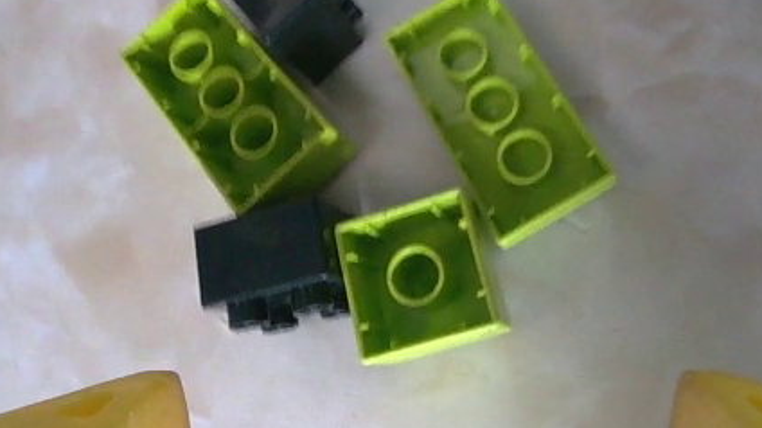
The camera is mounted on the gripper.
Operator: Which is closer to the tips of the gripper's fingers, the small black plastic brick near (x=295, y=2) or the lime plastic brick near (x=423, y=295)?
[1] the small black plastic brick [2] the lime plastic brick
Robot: 2
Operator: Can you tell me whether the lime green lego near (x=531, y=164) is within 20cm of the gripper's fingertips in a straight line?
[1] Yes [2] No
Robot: 1
